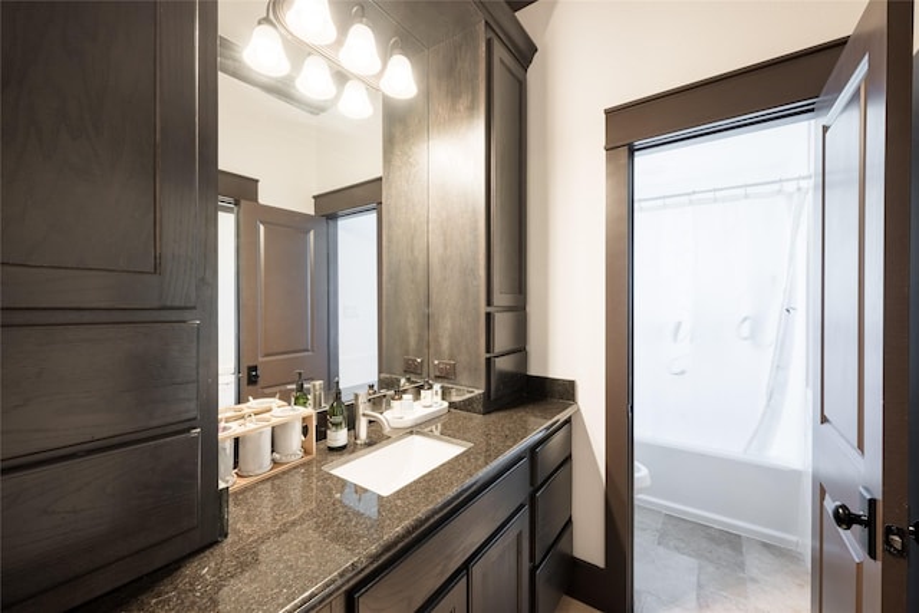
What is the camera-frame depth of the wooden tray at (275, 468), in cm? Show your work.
Edge pixels: (219, 458), (315, 431)
True span across the line of sight ≈ 27.8 cm
Span in the image = √((315 − 219)² + (458 − 431)²) = 100 px
Focal length ≈ 380 px
Depth = focal length × true span ÷ span in the image = 380 × 27.8 ÷ 100 = 105.6 cm
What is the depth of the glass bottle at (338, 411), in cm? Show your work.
Edge pixels: (337, 379), (337, 450)
True span across the line of sight ≈ 23.4 cm
Span in the image = 450 − 379 = 71 px
Depth = focal length × true span ÷ span in the image = 380 × 23.4 ÷ 71 = 125.2 cm
